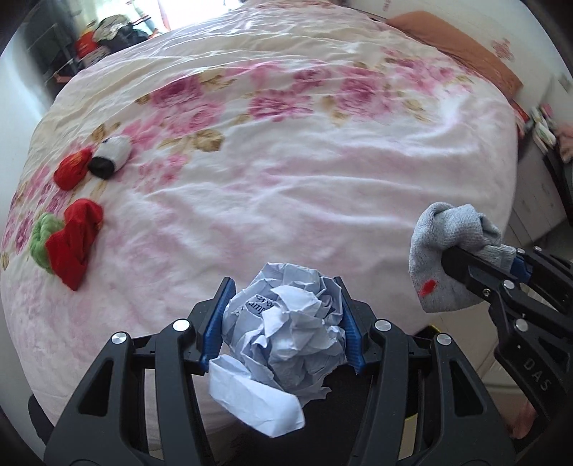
how far away is the surface at column 215, row 410 from the camera in this shot
Measure in inches.
5.9 in.
Work out which of the surface at column 457, row 229 and the surface at column 258, row 132 is closer to the camera.
The surface at column 457, row 229.
Compute the norm of the vector from the surface at column 258, row 132 to the surface at column 109, row 279. Measure in inches.
9.8 in.
In this picture, how far from the camera is the surface at column 246, row 144, in inches?
9.9 in.
